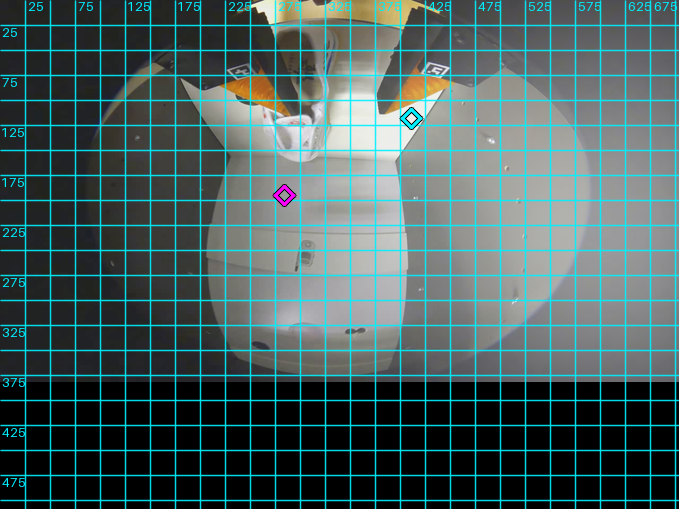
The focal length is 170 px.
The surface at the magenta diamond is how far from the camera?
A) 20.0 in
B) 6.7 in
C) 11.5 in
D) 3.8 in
C
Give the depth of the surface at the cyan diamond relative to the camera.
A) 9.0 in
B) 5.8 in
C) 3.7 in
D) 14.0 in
A
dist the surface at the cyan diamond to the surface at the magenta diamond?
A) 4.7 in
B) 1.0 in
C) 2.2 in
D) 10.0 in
D
